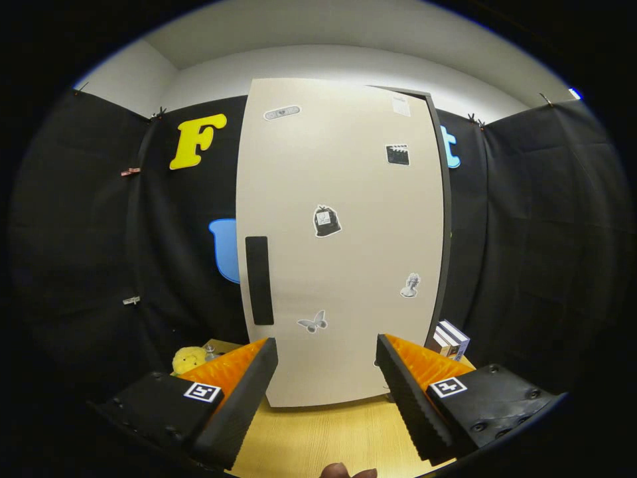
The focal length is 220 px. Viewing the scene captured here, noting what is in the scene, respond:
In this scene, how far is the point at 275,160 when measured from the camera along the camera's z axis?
11.19 inches

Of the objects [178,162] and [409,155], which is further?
[178,162]

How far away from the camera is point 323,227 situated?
30.0 cm

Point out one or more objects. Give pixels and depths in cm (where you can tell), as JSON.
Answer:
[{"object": "dark vertical handle strip", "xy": [258, 281]}, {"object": "yellow plush toy", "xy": [188, 360], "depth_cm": 52.7}, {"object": "tall beige shoe cabinet", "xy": [346, 251], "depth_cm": 30.7}, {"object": "wooden tabletop", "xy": [319, 431]}]

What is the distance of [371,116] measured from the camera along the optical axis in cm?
29.9

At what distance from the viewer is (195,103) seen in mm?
761

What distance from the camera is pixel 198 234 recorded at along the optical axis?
0.827 metres

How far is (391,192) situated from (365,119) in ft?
0.488

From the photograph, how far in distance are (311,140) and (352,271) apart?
228 mm

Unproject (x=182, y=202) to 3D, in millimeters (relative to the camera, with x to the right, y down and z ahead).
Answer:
(-600, -188, 813)

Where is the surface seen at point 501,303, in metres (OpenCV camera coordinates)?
(0.937, 0.365, 0.772)

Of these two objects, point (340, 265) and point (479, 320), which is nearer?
point (340, 265)

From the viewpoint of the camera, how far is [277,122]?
0.920 ft

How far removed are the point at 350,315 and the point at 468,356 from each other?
3.924 ft

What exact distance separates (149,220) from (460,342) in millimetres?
1319

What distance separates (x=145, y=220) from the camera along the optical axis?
2.594 ft

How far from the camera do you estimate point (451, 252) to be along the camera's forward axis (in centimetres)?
92.1

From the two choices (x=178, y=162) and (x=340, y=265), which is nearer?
(x=340, y=265)
